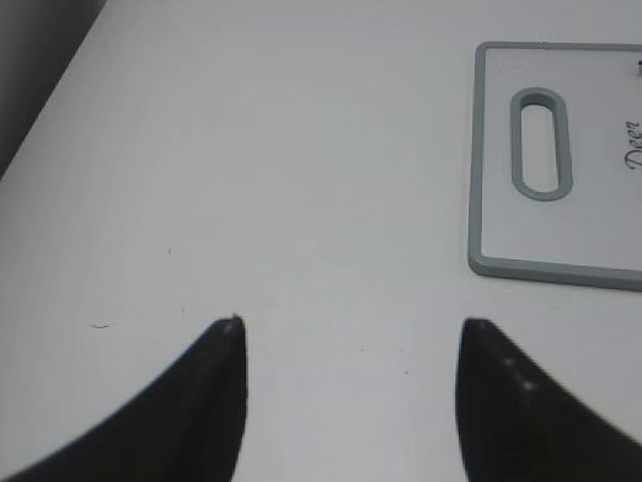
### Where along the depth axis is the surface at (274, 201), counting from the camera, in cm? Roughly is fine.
43 cm from the camera.

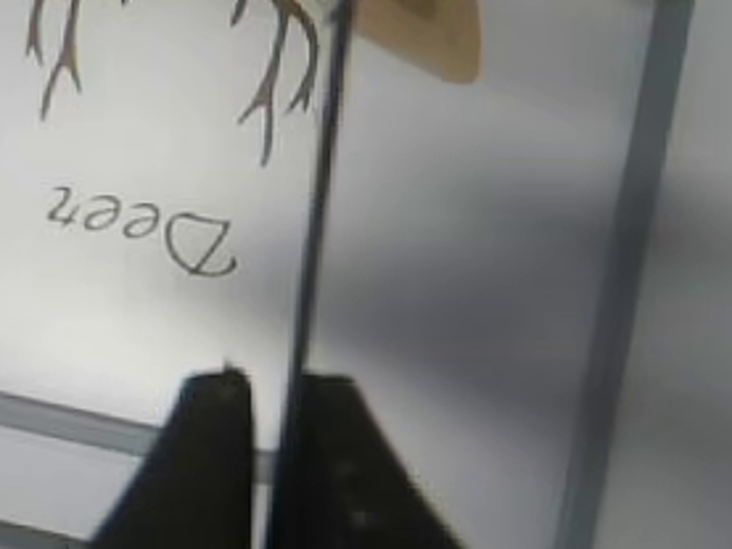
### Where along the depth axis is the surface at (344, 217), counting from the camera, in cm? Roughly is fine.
30 cm from the camera.

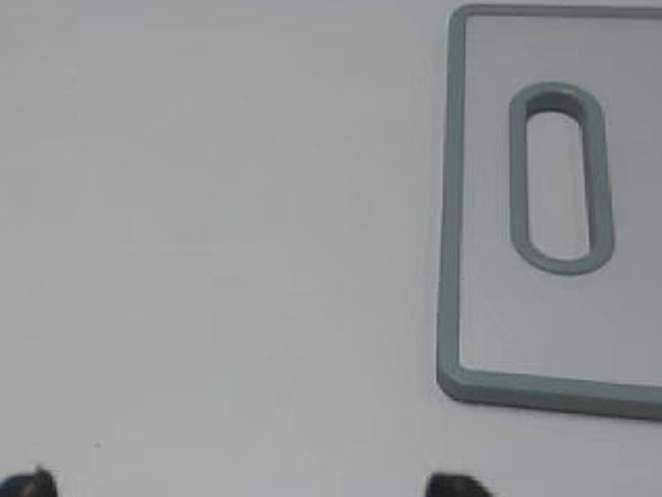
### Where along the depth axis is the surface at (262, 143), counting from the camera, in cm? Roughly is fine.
48 cm from the camera.

